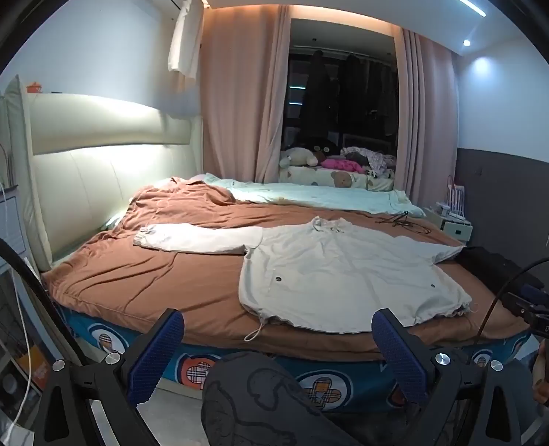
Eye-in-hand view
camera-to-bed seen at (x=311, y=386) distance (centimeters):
39.5
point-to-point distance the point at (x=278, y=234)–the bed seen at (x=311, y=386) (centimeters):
57.0
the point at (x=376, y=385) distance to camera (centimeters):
37.7
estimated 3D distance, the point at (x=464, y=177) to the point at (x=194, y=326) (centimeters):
238.3
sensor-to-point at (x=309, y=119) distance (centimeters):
221.3
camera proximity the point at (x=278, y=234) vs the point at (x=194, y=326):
point at (x=194, y=326)
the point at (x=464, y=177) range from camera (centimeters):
155.7
